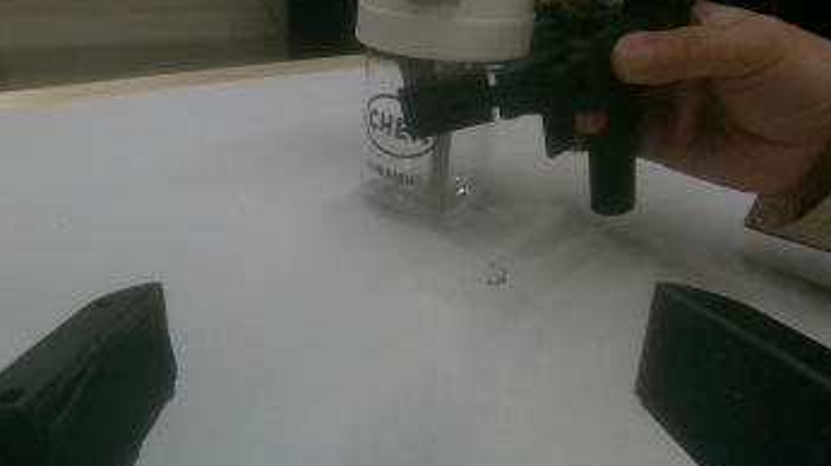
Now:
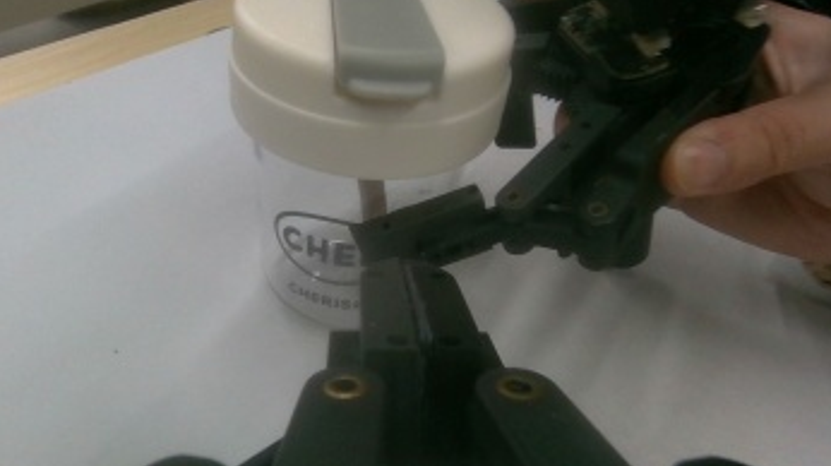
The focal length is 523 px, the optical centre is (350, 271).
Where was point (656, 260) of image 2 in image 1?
[642, 221]
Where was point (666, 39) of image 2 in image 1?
out of view
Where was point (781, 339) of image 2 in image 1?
[742, 282]
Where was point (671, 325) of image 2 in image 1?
[647, 260]
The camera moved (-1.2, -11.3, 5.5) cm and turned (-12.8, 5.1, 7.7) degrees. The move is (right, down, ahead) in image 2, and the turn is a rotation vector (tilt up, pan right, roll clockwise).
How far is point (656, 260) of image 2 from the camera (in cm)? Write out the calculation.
Same point in image 1: (642, 221)
Lens distortion: small
Corrected for the turn = (642, 221) rotated by (12.8, -5.1, -7.7) degrees = (581, 67)
Parallax in y = 67 - 260 = -193 px
Pixels from centre = 67 - 271 = -204 px
Depth = (focal length × move down - pixels from centre × move ahead) / parallax = (523 × (-11.3) - (-204) × 5.5) / (-193) = (-5909.9 - (-1122)) / (-193) = -4787.9 / (-193) = 24.8 cm
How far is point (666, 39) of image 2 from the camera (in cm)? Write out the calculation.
Same point in image 1: out of view, so can't triangulate
Estimated depth ≈ 14.3 cm
